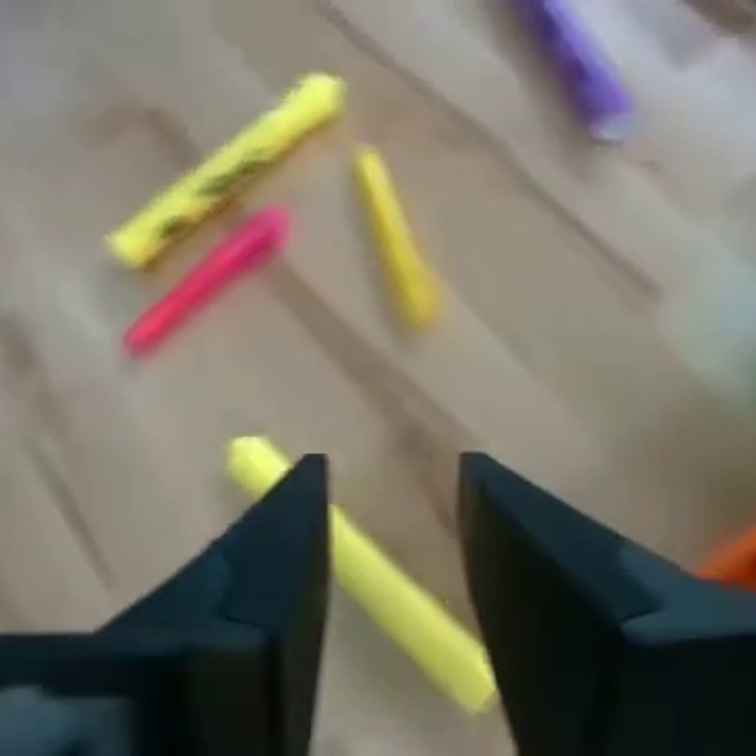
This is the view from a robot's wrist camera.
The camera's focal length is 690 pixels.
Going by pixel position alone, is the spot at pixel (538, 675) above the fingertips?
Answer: no
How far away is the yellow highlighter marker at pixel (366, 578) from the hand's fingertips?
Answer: 12.7 centimeters
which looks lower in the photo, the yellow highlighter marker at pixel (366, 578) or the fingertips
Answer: the yellow highlighter marker at pixel (366, 578)
